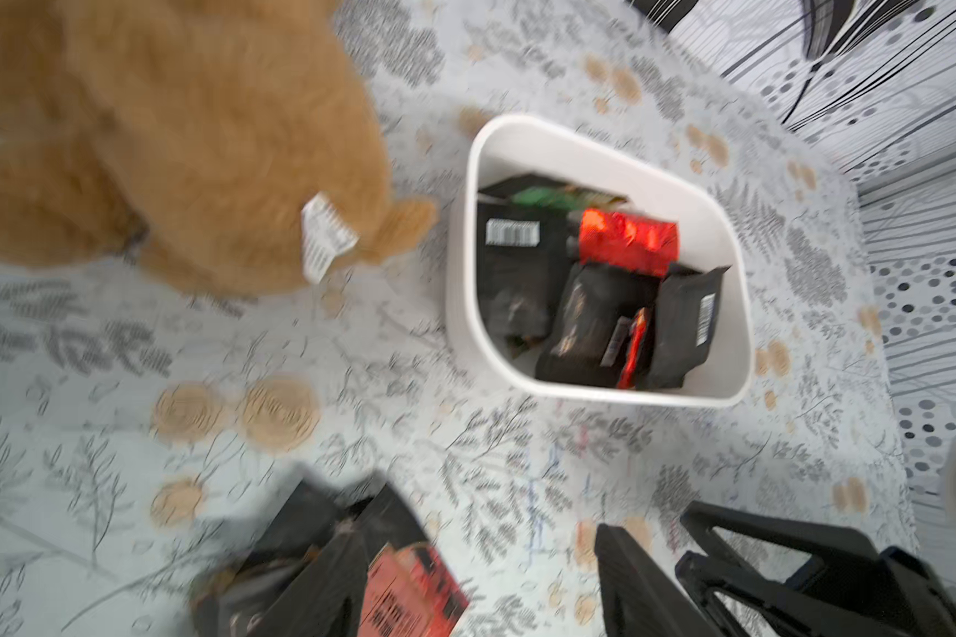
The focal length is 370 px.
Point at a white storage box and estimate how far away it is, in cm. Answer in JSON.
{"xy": [521, 143], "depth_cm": 24.2}
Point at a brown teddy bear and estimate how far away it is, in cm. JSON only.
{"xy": [186, 116], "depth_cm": 10.4}
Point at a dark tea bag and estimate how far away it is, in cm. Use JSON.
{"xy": [690, 293], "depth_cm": 26.1}
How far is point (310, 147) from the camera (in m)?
0.127
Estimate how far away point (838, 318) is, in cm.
49.5
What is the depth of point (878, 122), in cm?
52.7
